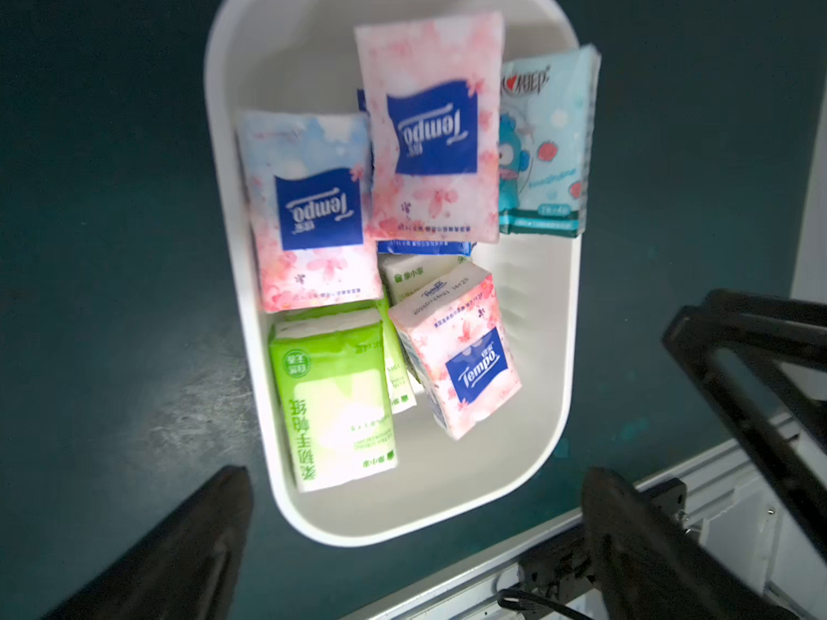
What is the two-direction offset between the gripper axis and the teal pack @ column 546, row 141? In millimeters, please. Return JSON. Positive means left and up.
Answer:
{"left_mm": -52, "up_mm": 69}
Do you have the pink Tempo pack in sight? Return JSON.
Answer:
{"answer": true}
